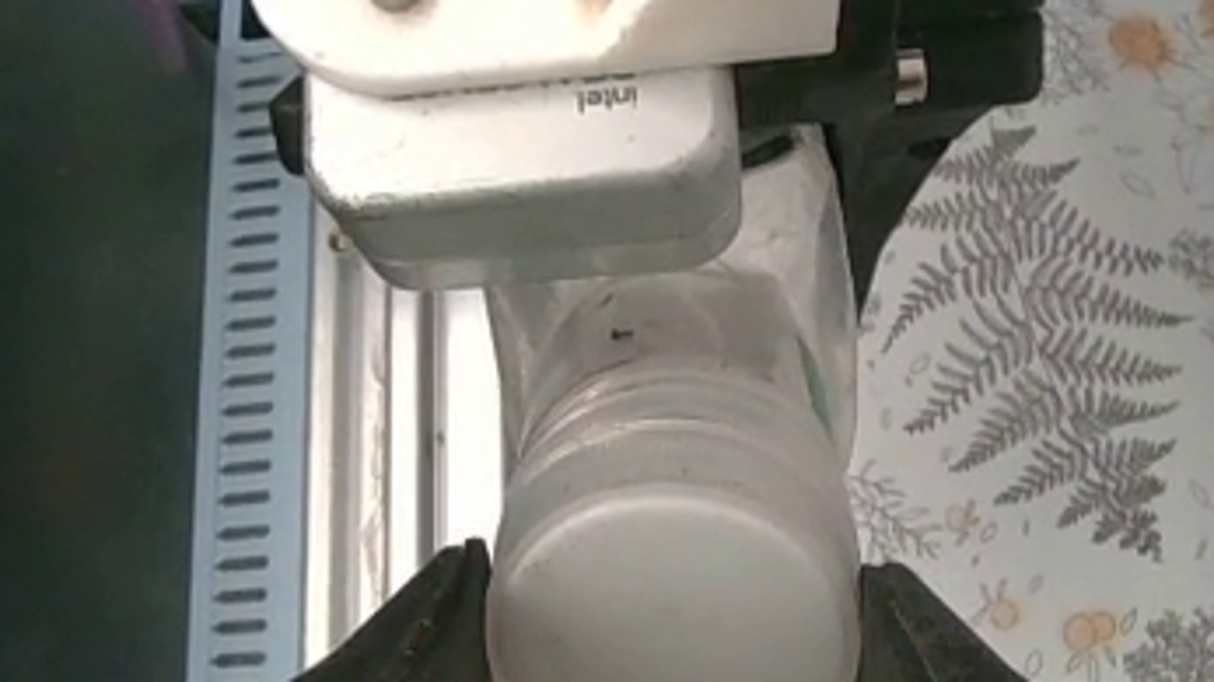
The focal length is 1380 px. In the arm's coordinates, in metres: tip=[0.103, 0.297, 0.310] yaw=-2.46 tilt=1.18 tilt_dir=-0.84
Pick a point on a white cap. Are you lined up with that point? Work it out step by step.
White cap: at (662, 620)
Going straight down, the gripper lands at: (680, 587)
Error right in the image: about -0.001 m
Error up in the image: about -0.006 m
Image right, in the arm's axes = (cos(yaw), sin(yaw)) = (cos(-2.46), sin(-2.46)) = (-0.777, -0.630)
Image up, in the arm's axes = (-sin(yaw), cos(yaw)) = (0.630, -0.777)
Move = error right * image right + error up * image up = -0.001 * (-0.777, -0.630) + (-0.006) * (0.630, -0.777) = (-0.003, 0.005) m
Target = tip + move = (0.103, 0.297) + (-0.003, 0.005) = (0.100, 0.302) m
Length of the move = sqrt((-0.003)^2 + 0.005^2) = 0.006 m
Lined up (within 0.02 m)? 0.006 < 0.02, so yes
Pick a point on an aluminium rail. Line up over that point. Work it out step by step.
Aluminium rail: at (253, 452)
Going straight down, the gripper lands at: (680, 587)
Error right in the image: about -0.187 m
Error up in the image: about 0.106 m
Image right, in the arm's axes = (cos(yaw), sin(yaw)) = (cos(-2.46), sin(-2.46)) = (-0.777, -0.630)
Image up, in the arm's axes = (-sin(yaw), cos(yaw)) = (0.630, -0.777)
Move = error right * image right + error up * image up = -0.187 * (-0.777, -0.630) + 0.106 * (0.630, -0.777) = (0.212, 0.035) m
Target = tip + move = (0.103, 0.297) + (0.212, 0.035) = (0.315, 0.332) m
Length of the move = sqrt(0.212^2 + 0.035^2) = 0.215 m
Lined up to begin with (within 0.02 m)? 0.215 >= 0.02, so no
